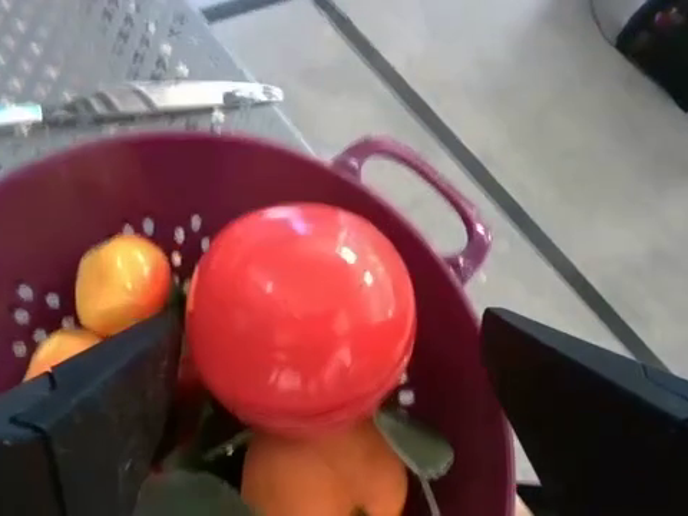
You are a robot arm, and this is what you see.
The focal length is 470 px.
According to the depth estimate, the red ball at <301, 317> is 9.4 centimetres from the camera.
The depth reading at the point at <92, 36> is 21.6 centimetres.
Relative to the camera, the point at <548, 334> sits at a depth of 9.3 centimetres.
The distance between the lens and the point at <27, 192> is 11.3 centimetres.
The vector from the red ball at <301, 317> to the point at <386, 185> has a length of 143.8 centimetres.
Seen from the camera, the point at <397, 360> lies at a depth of 10.5 centimetres.
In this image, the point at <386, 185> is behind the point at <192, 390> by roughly 138.3 centimetres.
